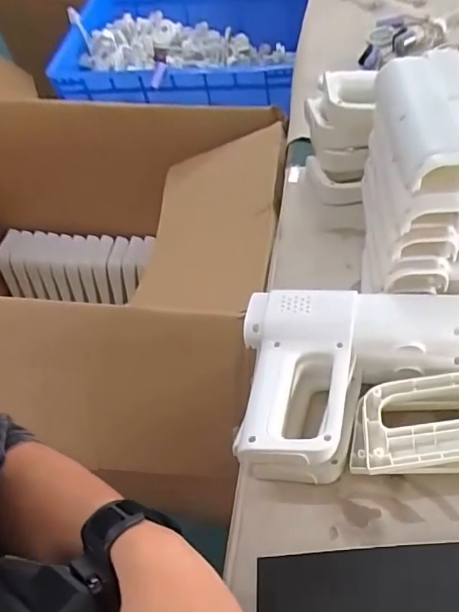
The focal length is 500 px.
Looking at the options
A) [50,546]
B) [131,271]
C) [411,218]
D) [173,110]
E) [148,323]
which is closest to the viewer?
[50,546]

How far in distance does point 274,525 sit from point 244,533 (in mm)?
28

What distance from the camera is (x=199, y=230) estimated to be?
1.10 m

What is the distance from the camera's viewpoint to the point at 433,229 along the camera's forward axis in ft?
1.55

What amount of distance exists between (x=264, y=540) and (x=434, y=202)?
334mm

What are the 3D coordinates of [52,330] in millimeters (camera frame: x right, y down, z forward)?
(-208, 39, 643)

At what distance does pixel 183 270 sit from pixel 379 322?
29.91 inches

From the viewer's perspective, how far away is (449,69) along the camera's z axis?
62.2 centimetres

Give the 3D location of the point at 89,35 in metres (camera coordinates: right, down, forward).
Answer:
(-0.282, -0.547, 1.295)

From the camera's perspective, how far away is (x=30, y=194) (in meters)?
1.12

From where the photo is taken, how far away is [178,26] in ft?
4.21

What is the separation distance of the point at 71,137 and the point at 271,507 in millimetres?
821

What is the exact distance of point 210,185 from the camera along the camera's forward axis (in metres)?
1.02

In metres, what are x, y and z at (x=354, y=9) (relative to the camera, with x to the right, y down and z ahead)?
(0.261, -0.564, 1.140)

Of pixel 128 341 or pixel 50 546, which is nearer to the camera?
pixel 50 546

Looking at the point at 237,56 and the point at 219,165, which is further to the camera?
the point at 237,56

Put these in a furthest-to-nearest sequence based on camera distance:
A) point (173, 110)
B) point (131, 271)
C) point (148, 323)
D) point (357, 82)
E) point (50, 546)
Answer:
point (131, 271)
point (173, 110)
point (357, 82)
point (148, 323)
point (50, 546)

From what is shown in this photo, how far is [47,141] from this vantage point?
105.0cm

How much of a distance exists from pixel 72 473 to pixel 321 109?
53.3 cm

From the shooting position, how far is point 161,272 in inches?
46.59

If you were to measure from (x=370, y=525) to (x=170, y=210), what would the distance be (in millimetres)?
812

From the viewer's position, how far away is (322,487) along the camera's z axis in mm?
437
